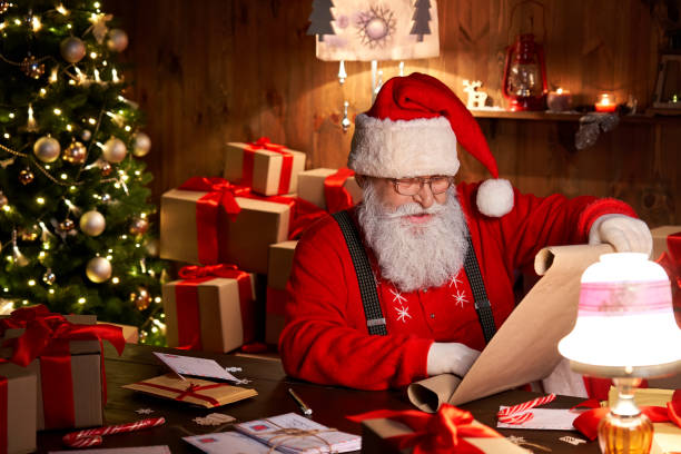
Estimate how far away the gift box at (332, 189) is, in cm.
382.8
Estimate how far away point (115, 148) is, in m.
3.730
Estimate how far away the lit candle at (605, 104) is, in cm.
329.1
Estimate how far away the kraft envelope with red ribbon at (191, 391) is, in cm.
172.5
